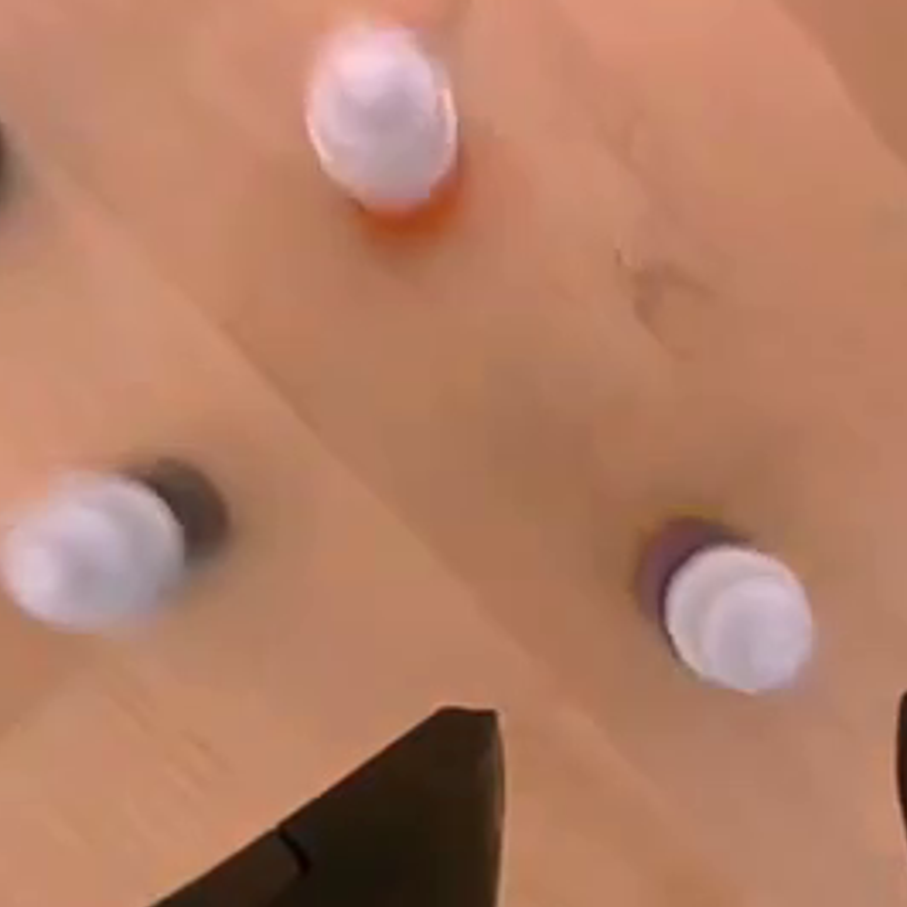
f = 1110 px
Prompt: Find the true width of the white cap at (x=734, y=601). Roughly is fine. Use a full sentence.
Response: The real-world width of the white cap at (x=734, y=601) is close to 2 centimeters.

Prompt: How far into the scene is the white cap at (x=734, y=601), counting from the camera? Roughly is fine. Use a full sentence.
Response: The white cap at (x=734, y=601) has a depth from the camera of 14 centimeters.

